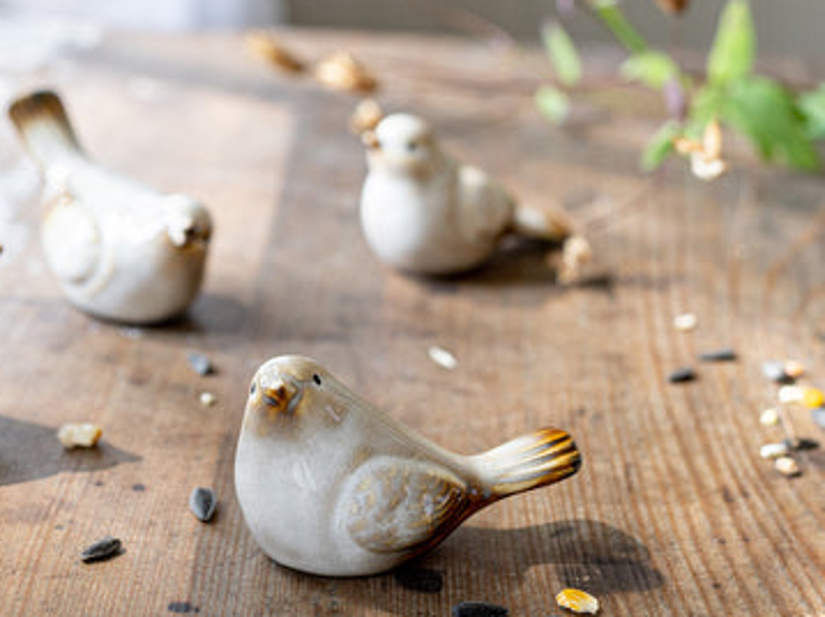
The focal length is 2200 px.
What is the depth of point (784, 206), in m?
0.739
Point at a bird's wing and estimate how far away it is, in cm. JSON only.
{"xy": [402, 503], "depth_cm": 51.0}
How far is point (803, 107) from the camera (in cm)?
73.0
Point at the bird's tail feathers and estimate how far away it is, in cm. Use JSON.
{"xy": [531, 461], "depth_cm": 53.0}
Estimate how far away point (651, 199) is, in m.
0.746
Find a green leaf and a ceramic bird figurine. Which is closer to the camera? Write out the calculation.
Green leaf: at (770, 120), depth ≈ 72.9 cm
Ceramic bird figurine: at (365, 473), depth ≈ 51.1 cm
Compare the depths: 51.1 < 72.9
Answer: ceramic bird figurine
